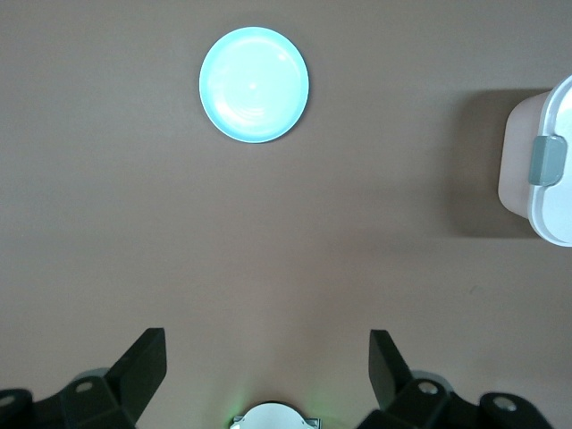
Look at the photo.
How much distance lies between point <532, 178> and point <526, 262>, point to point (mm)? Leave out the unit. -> 249
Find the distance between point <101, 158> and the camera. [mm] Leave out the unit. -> 637
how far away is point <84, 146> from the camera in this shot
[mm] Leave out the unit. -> 633
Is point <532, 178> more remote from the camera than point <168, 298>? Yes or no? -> no
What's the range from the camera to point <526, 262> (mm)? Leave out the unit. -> 643
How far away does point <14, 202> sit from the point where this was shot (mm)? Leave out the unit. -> 662
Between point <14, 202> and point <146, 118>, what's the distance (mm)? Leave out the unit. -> 314
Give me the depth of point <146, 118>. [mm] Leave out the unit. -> 618
